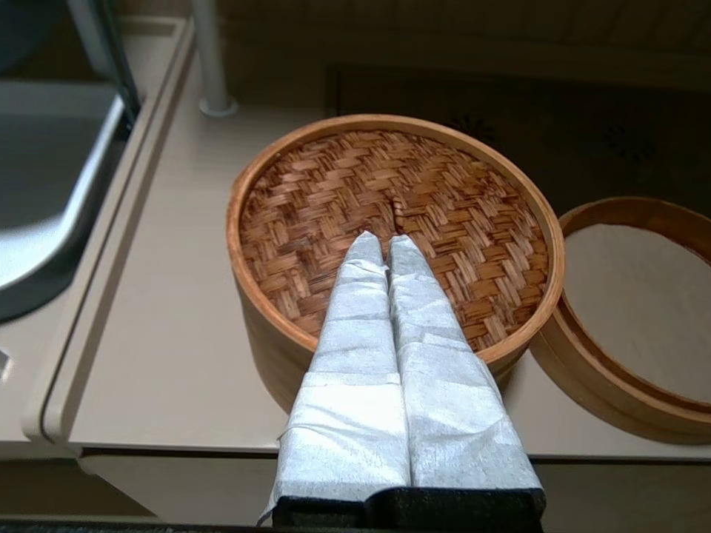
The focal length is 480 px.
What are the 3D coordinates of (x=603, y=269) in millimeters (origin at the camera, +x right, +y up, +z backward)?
(270, -4, -534)

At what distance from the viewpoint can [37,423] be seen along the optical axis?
394 mm

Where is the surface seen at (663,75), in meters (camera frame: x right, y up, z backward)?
(0.507, 0.314, -0.810)

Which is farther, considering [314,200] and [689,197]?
[689,197]

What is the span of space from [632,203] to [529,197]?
8.81 inches

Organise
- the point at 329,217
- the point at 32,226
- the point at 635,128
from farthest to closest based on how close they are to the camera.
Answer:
1. the point at 635,128
2. the point at 32,226
3. the point at 329,217

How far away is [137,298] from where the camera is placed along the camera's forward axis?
487 mm

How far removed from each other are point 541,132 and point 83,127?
0.63 meters

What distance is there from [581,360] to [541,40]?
581 mm

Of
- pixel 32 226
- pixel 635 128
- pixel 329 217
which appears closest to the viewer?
pixel 329 217

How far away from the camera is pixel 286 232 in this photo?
1.194 feet

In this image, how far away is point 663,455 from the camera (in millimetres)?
450

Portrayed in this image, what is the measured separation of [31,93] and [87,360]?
1.202ft

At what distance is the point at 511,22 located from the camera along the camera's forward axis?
30.12 inches

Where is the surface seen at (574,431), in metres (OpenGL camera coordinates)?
(0.203, -0.154, -0.451)

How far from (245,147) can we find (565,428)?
1.595 feet

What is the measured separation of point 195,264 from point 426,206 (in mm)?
266

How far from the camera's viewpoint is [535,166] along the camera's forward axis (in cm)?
68.1

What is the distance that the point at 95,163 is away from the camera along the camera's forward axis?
1.731 feet

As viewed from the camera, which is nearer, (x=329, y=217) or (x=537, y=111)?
(x=329, y=217)

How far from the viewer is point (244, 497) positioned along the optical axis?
0.54 metres

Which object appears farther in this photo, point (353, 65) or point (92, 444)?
point (353, 65)

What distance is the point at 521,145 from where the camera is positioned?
27.60 inches
